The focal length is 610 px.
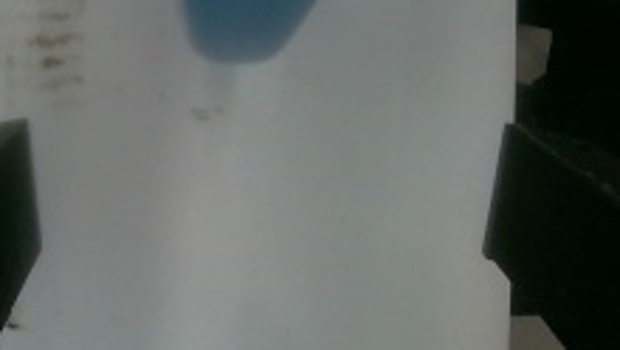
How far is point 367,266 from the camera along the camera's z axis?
1.078 ft

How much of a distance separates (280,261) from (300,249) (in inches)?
0.46

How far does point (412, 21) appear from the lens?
0.324 m

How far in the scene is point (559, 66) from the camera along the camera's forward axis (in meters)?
0.505

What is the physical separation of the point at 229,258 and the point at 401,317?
94 mm

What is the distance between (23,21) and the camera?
287mm

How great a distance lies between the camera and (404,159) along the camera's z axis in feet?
1.078

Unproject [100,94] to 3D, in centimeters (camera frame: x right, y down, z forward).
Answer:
(-10.7, -4.1, 29.7)

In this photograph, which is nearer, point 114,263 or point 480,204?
point 114,263

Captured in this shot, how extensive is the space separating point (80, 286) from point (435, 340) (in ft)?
0.608

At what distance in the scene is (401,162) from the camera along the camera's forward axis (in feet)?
1.077

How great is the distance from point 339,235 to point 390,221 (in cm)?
2.7

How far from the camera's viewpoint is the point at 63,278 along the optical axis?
30.0 cm

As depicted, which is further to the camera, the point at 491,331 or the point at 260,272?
the point at 491,331

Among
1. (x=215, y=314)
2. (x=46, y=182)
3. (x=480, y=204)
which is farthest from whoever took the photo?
(x=480, y=204)

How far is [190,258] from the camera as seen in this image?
0.311 meters

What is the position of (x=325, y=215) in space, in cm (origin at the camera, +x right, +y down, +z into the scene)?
(0.7, 2.1, 32.3)

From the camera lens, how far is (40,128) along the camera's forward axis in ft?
0.960

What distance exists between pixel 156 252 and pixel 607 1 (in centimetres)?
37.3

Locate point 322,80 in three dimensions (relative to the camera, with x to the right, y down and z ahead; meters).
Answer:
(0.005, -0.049, 0.318)

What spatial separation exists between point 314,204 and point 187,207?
0.065 metres

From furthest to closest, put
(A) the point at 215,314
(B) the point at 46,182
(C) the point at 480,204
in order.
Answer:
(C) the point at 480,204, (A) the point at 215,314, (B) the point at 46,182
